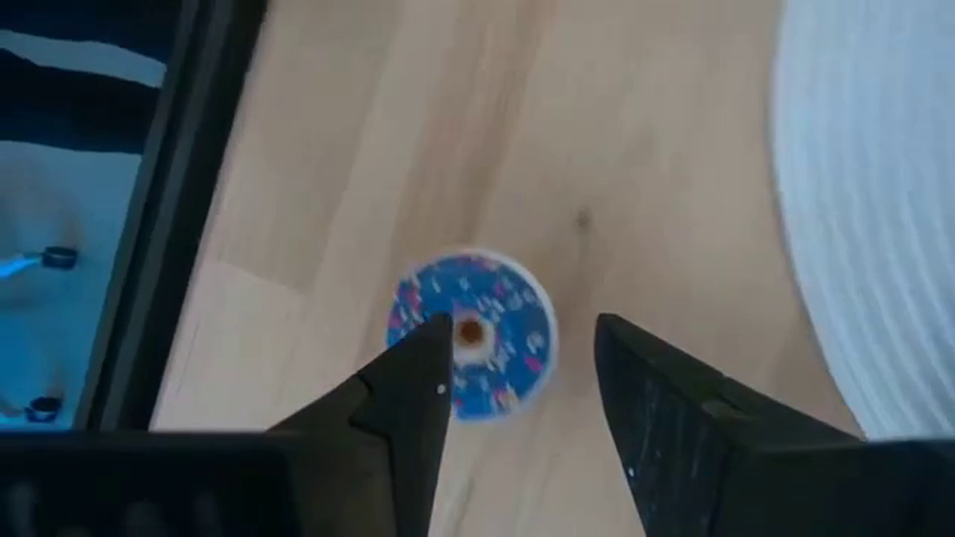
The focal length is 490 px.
**Do we move right or left to line up with the blue sprinkled donut at (473, 331)?**
left

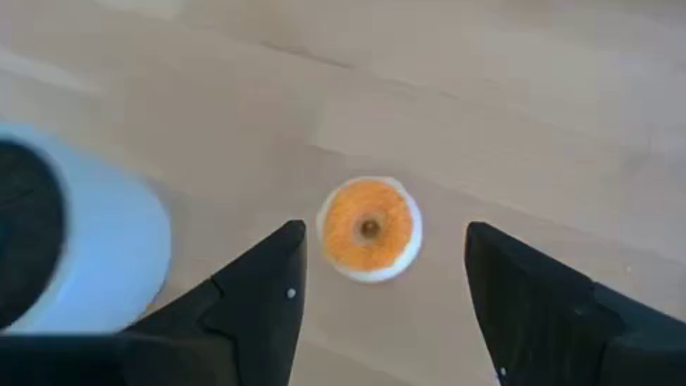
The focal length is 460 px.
**Do we move right or left to line up with the white plant pot at (68, 251)?**
left

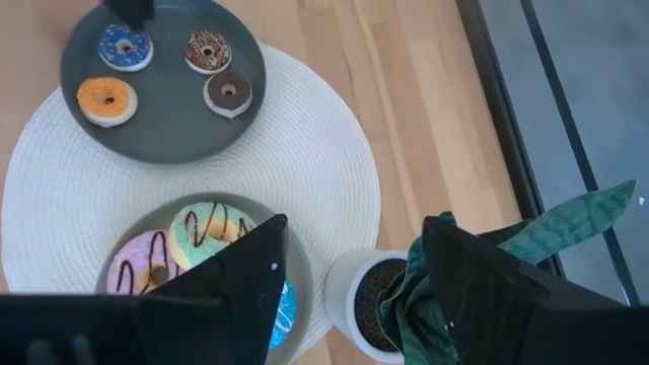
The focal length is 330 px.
**Do we move right or left to line up with the dark grey plate at (161, 128)?**
left

